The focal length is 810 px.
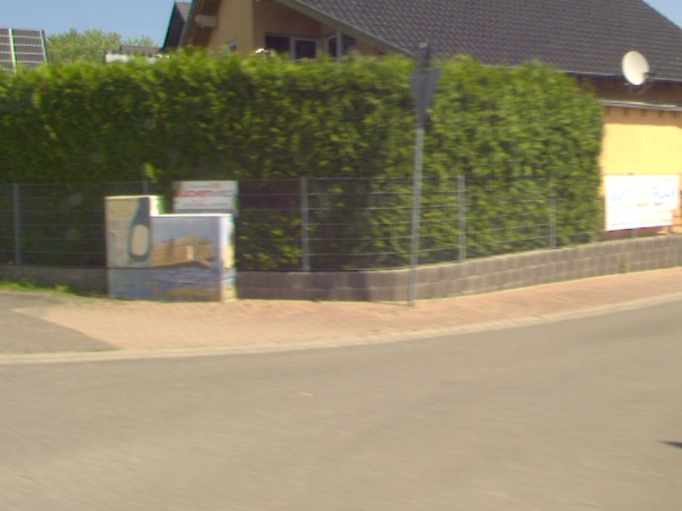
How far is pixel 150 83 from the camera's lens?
12.0m

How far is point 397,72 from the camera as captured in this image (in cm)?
1120

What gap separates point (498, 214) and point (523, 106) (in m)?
1.71

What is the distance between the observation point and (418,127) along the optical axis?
11290 mm

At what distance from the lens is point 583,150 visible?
45.5 feet

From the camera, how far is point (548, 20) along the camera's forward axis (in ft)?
76.1

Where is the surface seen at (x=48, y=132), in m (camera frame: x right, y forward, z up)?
(-4.40, 12.94, 1.82)

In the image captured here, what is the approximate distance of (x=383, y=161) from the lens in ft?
36.7

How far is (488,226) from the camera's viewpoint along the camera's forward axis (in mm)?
12532

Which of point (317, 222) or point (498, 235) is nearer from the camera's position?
point (317, 222)

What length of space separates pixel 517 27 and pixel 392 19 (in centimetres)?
413

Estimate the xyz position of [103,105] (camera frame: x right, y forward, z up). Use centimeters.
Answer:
(-345, 1238, 215)

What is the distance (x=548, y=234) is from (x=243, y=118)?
5593 millimetres

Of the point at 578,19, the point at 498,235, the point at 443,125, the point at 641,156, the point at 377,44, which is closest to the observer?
the point at 443,125

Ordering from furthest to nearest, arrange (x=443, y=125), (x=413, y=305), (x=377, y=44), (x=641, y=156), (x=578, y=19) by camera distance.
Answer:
(x=578, y=19) → (x=377, y=44) → (x=641, y=156) → (x=443, y=125) → (x=413, y=305)

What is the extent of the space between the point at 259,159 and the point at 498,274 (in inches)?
157

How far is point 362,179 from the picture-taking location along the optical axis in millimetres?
11183

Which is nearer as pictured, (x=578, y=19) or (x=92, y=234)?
(x=92, y=234)

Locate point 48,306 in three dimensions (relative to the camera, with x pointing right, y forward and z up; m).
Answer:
(-3.81, 11.42, -0.62)

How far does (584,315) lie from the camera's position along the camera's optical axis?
1061 cm

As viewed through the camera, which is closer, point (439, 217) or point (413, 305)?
point (413, 305)

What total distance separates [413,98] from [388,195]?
1.36 m

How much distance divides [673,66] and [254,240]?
1655 centimetres
